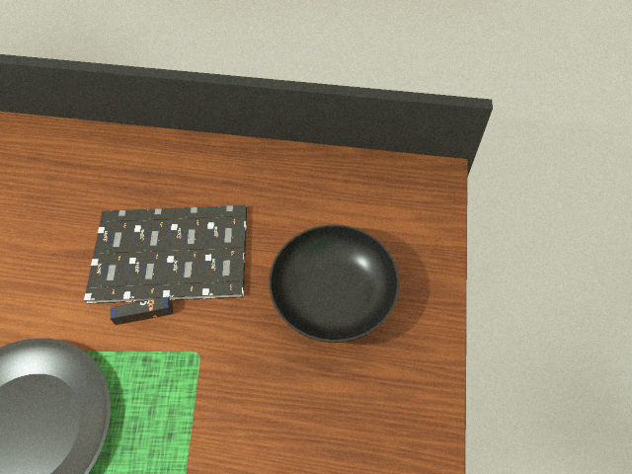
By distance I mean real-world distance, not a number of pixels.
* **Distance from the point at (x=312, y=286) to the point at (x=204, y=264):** 0.16 meters
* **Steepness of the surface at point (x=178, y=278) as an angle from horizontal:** 0 deg
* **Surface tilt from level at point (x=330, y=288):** 0 deg
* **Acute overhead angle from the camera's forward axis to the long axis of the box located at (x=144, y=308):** 80 deg
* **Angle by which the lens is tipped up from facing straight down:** 31 deg
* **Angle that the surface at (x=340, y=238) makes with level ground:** 55 deg
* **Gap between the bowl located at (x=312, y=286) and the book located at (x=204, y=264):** 0.05 meters
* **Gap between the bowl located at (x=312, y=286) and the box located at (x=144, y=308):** 0.14 meters
